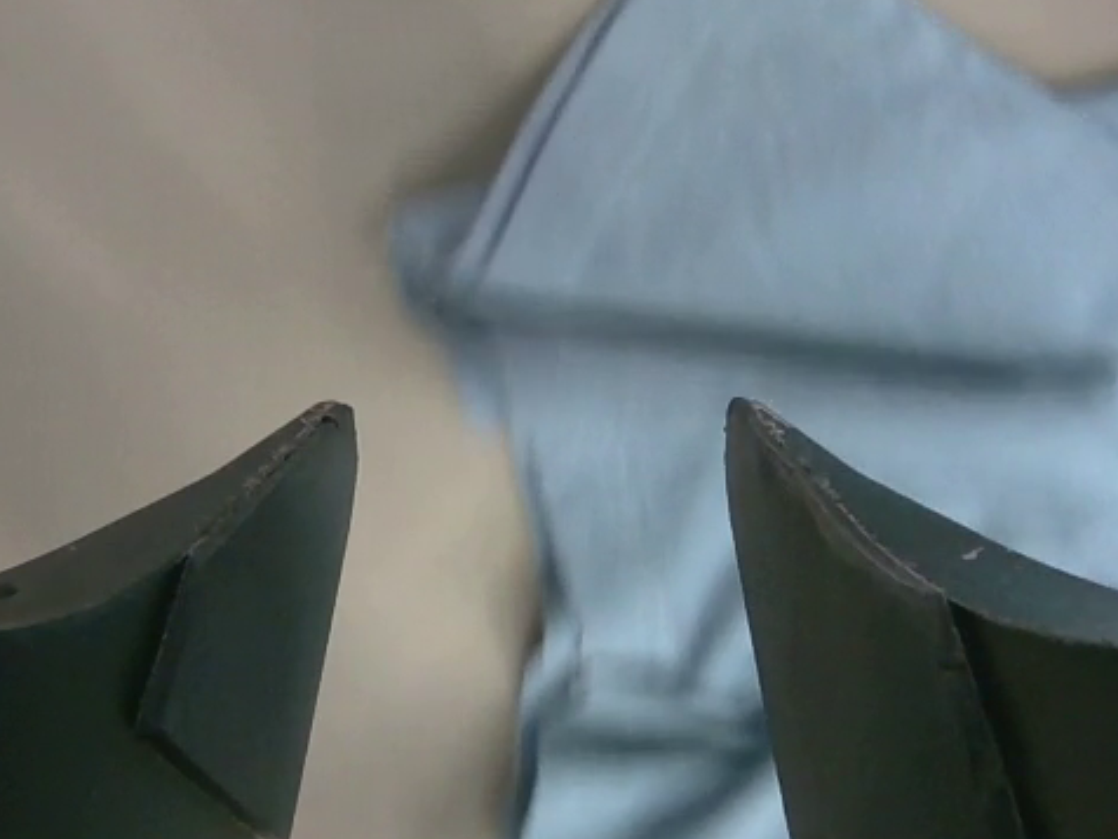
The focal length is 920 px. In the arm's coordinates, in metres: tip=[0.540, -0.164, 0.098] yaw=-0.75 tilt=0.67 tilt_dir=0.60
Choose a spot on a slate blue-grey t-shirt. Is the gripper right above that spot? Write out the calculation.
Slate blue-grey t-shirt: at (825, 283)
Spot straight below the gripper: (494, 332)
Offset right in the picture ≈ 0.081 m
Offset up in the picture ≈ 0.008 m
Picture right, in the arm's axes = (cos(yaw), sin(yaw)) = (cos(-0.75), sin(-0.75)) = (0.732, -0.682)
Picture up, in the arm's axes = (-sin(yaw), cos(yaw)) = (0.682, 0.732)
Move = offset right × picture right + offset up × picture up = 0.081 × (0.732, -0.682) + 0.008 × (0.682, 0.732) = (0.065, -0.049) m
New position = tip + move = (0.540, -0.164) + (0.065, -0.049) = (0.605, -0.213) m
Length of the move = √(0.065² + (-0.049)²) = 0.081 m
Lined up (within 0.02 m)? 0.081 ≥ 0.02, so no
